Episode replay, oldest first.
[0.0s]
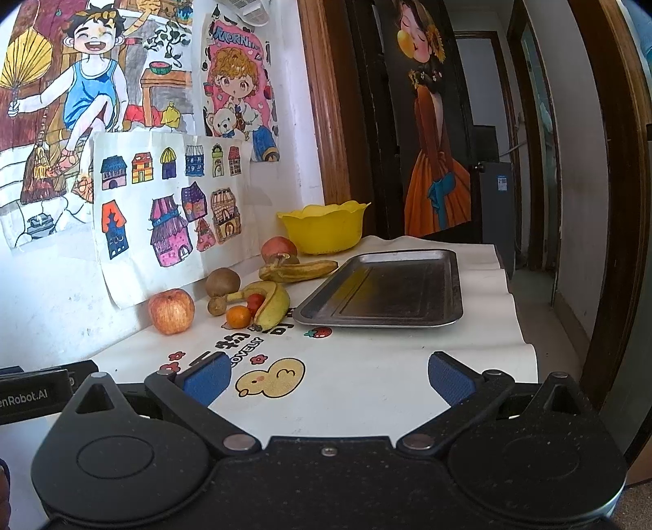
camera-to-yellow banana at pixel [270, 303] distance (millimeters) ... 382
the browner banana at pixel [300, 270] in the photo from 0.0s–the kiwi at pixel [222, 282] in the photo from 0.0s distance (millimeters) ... 133
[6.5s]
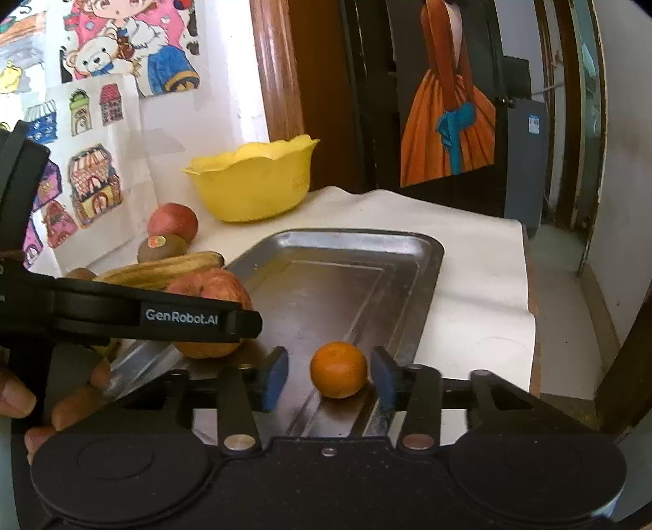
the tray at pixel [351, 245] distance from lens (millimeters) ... 325
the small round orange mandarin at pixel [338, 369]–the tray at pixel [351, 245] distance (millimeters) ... 189
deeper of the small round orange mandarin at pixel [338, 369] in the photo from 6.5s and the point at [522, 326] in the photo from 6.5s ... point at [522, 326] in the photo from 6.5s
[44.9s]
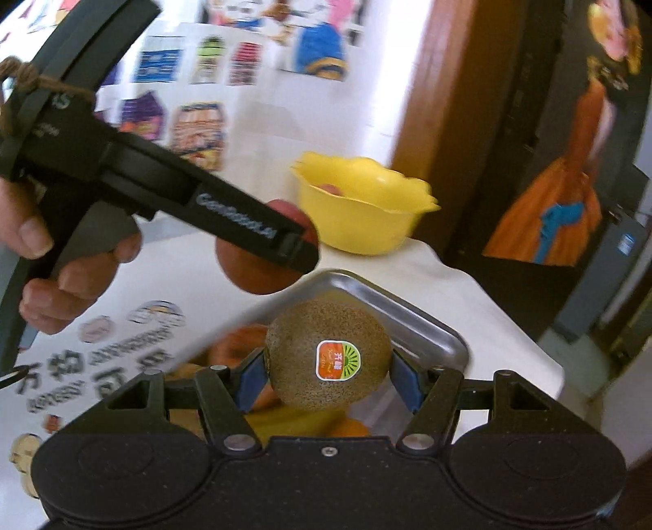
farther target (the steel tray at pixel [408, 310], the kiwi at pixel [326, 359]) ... steel tray
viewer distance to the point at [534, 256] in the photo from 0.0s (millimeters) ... 2123
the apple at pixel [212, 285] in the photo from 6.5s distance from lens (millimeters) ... 194
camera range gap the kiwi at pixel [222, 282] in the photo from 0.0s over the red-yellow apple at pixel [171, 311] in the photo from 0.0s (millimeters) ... 115
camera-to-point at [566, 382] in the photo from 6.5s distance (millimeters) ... 777
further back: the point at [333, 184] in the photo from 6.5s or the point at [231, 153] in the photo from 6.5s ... point at [333, 184] in the photo from 6.5s
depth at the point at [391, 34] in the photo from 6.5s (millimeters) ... 580
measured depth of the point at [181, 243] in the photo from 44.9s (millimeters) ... 381
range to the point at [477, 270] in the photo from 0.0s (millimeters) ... 465
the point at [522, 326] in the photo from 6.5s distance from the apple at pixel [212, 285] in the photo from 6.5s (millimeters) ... 219
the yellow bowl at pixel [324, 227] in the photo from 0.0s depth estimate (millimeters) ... 639
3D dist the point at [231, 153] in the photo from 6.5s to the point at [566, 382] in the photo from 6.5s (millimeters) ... 1195
